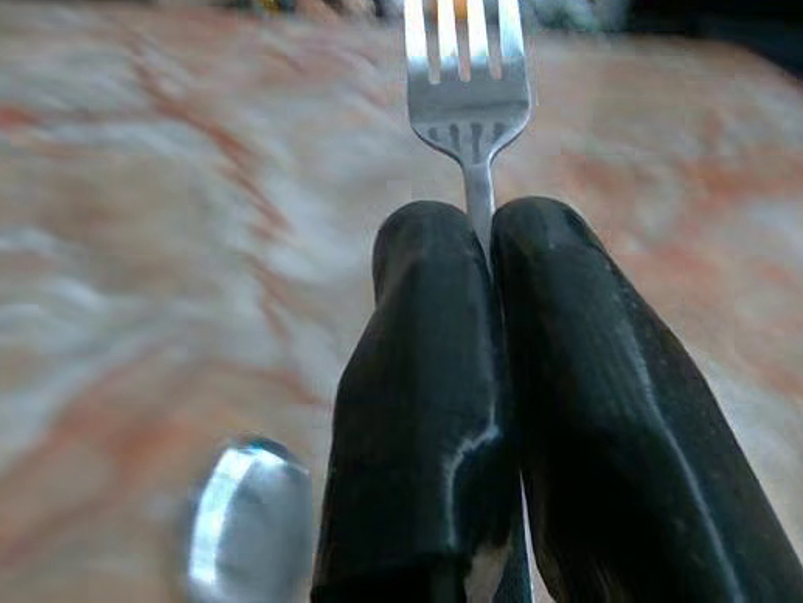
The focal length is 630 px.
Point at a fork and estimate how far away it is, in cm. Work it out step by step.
Position in the image: (468, 112)
Edge pixels: (408, 89), (527, 80)
Size in pixels = sqrt((527 - 408)^2 + (89 - 80)^2) = 119 px
Actual size ≈ 2.3 cm
Distance = focal length * actual size / size in pixels = 630 * 2.3 / 119 = 12.2 cm
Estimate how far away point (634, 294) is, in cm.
7.2
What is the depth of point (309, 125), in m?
0.48
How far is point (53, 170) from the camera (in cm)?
39.4
